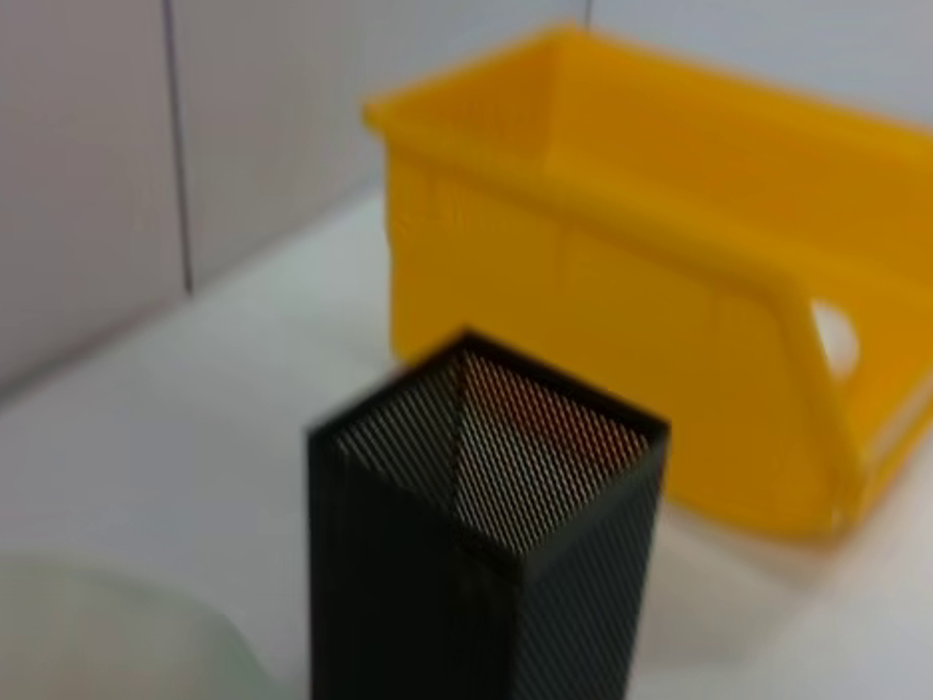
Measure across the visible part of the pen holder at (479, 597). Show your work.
Physical size ≈ 9.9 cm
Edge pixels: (309, 545), (641, 603)
Size in pixels = √((641 - 309)² + (603 - 545)²) = 337 px
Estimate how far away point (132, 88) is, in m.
0.503
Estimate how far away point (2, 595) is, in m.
0.344
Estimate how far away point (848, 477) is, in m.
0.405
